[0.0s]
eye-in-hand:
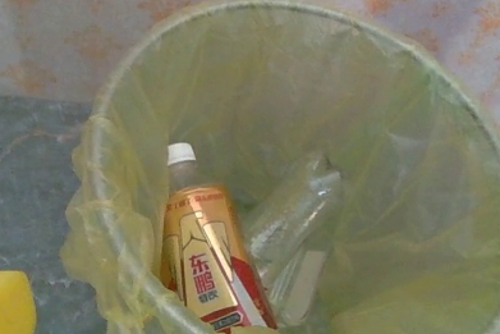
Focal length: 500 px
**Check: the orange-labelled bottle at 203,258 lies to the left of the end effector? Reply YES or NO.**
YES.

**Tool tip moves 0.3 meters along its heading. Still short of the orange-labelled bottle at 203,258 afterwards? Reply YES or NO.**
NO.

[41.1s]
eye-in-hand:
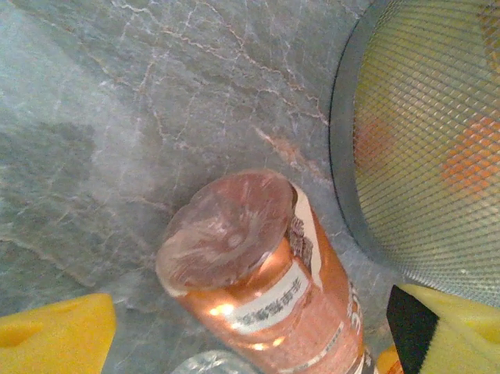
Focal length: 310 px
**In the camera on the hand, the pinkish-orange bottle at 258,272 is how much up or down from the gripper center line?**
0.012 meters up.

